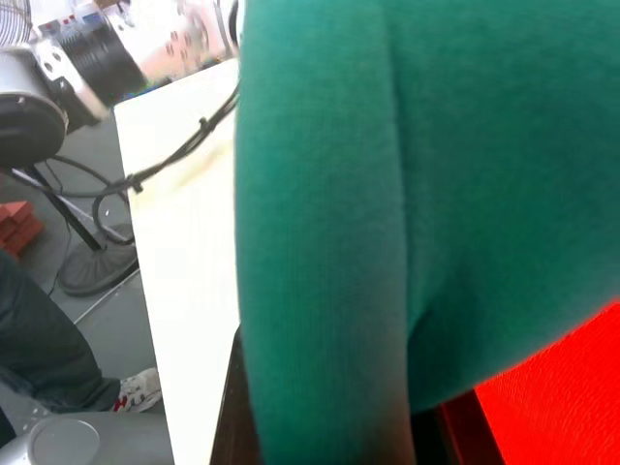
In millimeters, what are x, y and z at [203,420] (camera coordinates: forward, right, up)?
(225, -60, -112)

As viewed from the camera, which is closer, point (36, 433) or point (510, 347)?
point (510, 347)

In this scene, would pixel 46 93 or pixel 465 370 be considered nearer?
pixel 465 370

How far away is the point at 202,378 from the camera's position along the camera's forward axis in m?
0.24

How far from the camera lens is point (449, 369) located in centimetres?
6.4

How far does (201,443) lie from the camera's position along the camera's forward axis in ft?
0.70

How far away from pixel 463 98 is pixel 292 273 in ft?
0.12

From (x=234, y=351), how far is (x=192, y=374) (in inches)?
7.80

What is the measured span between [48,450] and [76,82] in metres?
0.30

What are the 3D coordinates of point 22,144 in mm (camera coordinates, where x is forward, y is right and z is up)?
(282, -210, 65)

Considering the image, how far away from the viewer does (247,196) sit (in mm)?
54

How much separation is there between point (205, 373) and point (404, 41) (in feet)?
0.79

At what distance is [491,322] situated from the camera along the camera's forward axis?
0.06m

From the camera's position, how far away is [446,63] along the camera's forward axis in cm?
5.4

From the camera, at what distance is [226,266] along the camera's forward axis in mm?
309

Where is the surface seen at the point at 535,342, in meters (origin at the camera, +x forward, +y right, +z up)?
(0.064, 0.039, -0.019)

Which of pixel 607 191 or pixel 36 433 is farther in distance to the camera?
pixel 36 433

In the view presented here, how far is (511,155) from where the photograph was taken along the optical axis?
0.185 feet

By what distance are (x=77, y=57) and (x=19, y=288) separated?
25.28 inches

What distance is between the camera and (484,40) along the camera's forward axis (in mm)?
54

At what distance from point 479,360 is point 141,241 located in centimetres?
33.0
